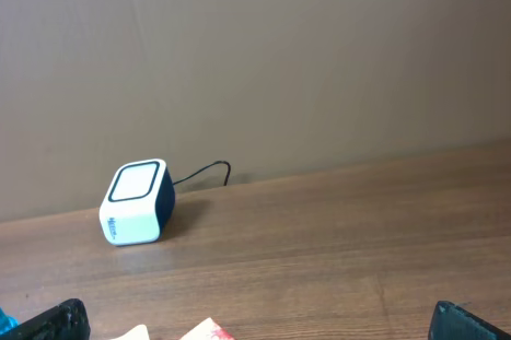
Express the white barcode scanner's location in a fingertip-centered frame whose axes match the camera (x forward, y right, z down). Units: centimeters.
=> (40.9, -17.3, -0.8)
